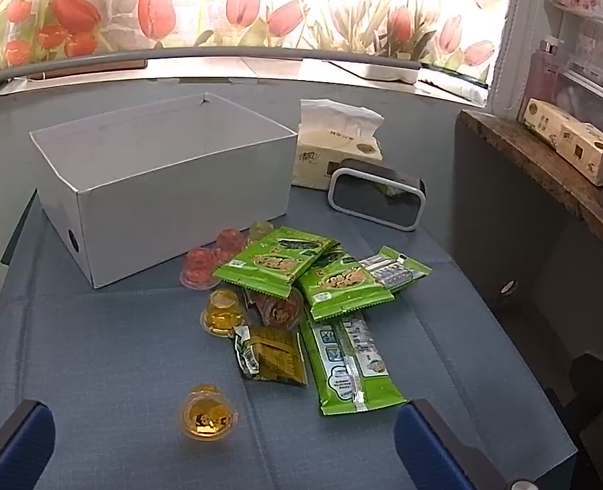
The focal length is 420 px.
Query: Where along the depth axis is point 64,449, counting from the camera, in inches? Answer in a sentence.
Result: The z-distance from the camera to point 64,449 is 10.1 inches.
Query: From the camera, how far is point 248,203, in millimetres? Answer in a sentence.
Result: Seen from the camera, point 248,203 lies at a depth of 512 millimetres.
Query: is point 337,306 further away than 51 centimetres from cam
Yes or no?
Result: no
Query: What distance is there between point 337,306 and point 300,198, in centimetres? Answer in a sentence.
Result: The real-world distance between point 337,306 and point 300,198 is approximately 28.2 centimetres.
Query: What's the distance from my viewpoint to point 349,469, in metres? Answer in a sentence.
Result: Point 349,469 has a depth from the camera of 0.297 metres.
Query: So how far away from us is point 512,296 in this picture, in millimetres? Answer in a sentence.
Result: The depth of point 512,296 is 1422 millimetres.
